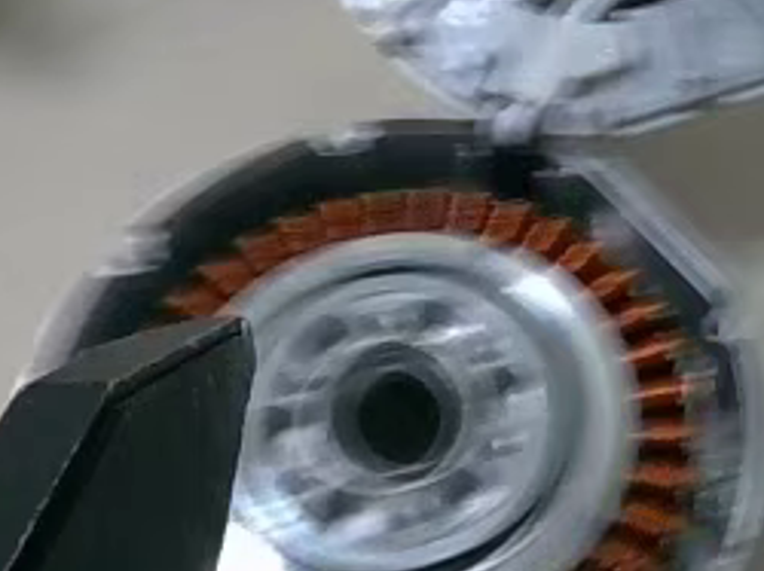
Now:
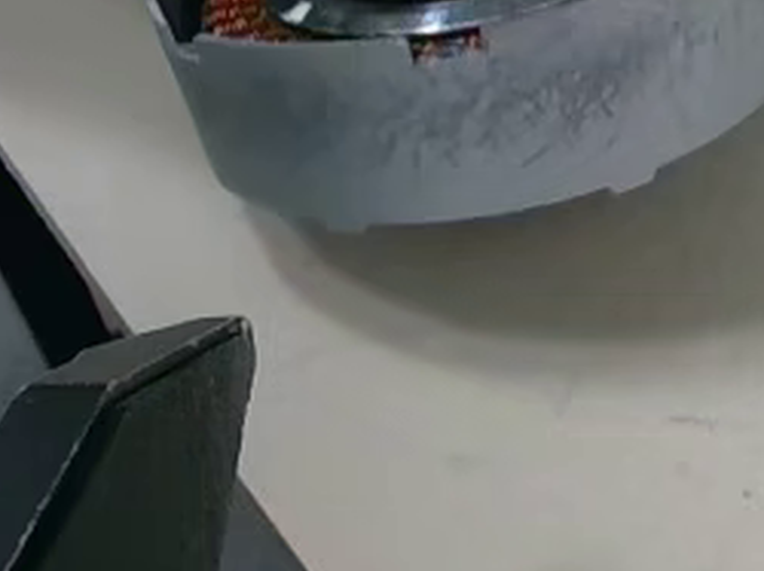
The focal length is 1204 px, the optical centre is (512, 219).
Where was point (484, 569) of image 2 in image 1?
out of view
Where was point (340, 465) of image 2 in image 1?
out of view
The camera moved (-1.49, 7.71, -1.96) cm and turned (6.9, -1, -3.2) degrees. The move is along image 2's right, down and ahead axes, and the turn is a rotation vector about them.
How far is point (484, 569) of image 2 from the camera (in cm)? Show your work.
Same point in image 1: out of view, so can't triangulate
Depth ≈ 13.5 cm
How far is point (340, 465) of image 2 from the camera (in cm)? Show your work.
Same point in image 1: out of view, so can't triangulate
Depth ≈ 14.4 cm
